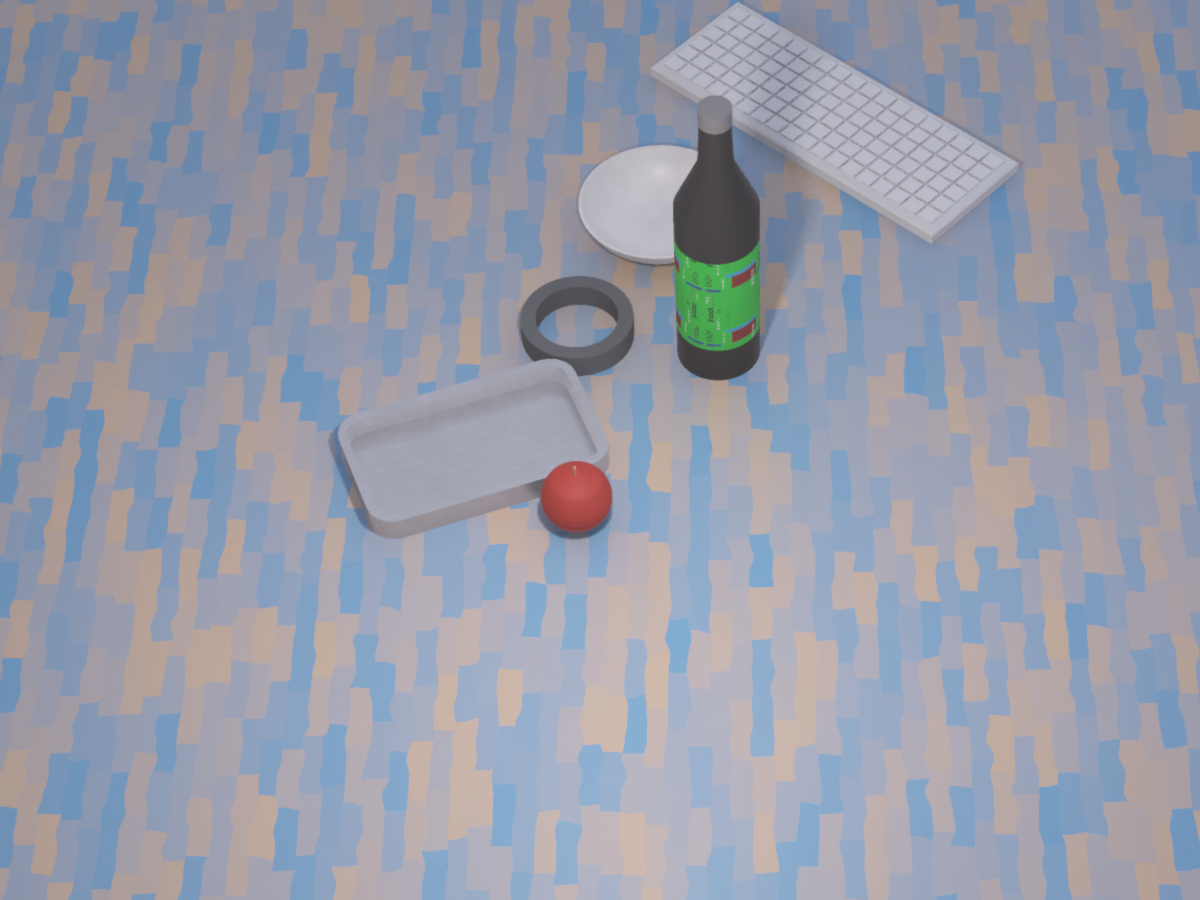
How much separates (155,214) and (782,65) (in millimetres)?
631

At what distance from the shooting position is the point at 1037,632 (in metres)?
2.697

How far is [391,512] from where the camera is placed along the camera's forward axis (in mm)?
2807

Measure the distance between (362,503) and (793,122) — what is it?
610 mm

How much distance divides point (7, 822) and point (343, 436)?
1.534 feet

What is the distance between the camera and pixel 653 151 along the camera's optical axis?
10.000 ft

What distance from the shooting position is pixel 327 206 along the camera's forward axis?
3067 millimetres

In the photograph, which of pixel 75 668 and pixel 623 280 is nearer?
pixel 75 668

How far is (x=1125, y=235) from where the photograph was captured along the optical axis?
299.9cm

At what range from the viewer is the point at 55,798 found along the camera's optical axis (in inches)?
103.31

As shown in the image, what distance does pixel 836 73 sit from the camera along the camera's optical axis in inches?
123.49

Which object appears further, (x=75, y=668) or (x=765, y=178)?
(x=765, y=178)

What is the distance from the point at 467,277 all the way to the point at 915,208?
0.427m

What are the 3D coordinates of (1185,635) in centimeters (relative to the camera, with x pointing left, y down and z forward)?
(-49.2, 15.6, 268.8)

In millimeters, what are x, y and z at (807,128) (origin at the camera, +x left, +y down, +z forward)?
(-200, -310, 3087)

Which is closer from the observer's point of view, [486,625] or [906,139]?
[486,625]

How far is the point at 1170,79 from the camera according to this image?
10.292 feet
